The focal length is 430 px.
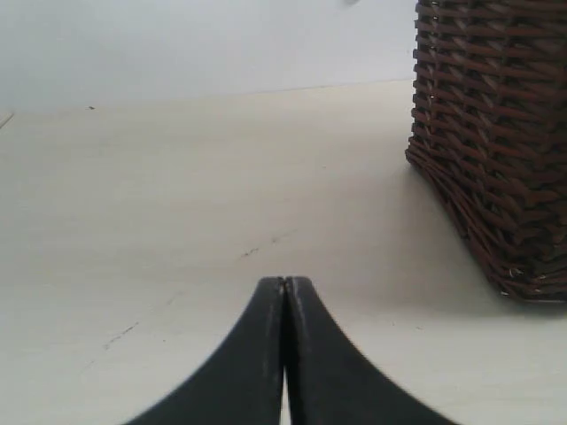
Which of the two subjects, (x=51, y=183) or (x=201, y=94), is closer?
(x=51, y=183)

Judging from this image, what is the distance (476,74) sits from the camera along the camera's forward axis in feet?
1.089

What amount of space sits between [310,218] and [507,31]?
8.65 inches

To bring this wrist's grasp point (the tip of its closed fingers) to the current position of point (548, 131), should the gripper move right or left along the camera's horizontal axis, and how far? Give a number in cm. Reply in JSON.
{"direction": "right", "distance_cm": 16.1}

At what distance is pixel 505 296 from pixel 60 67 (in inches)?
24.78

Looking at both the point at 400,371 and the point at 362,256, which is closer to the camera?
the point at 400,371

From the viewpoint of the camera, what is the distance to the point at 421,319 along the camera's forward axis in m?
0.315

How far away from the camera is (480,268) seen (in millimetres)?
350

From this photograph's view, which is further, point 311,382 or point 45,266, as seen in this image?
point 45,266

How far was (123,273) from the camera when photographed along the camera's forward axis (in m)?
0.374

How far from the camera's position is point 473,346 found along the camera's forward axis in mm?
295

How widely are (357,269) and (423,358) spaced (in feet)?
0.290

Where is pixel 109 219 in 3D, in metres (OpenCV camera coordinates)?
(-0.172, 0.026, 0.438)

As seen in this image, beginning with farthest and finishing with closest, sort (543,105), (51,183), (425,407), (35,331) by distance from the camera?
(51,183) → (35,331) → (543,105) → (425,407)

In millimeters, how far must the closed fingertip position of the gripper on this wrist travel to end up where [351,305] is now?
222

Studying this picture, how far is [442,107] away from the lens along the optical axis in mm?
397

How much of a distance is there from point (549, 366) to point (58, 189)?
0.483 meters

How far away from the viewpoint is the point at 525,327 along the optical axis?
304 millimetres

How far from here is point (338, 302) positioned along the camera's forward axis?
1.091 ft

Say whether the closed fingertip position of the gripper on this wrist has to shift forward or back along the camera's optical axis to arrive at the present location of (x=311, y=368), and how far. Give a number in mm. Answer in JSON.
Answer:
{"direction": "back", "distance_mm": 46}

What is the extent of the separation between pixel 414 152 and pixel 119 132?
387mm

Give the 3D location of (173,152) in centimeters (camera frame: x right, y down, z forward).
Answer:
(-13.4, -5.0, 54.0)

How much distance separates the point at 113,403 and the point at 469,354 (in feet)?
0.759

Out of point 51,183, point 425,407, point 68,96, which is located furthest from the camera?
point 68,96

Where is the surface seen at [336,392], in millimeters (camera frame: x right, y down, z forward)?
(8, 30, 66)

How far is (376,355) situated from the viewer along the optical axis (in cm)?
29.4

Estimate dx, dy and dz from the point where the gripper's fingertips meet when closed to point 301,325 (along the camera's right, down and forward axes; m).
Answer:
(0.002, -0.005, -0.030)
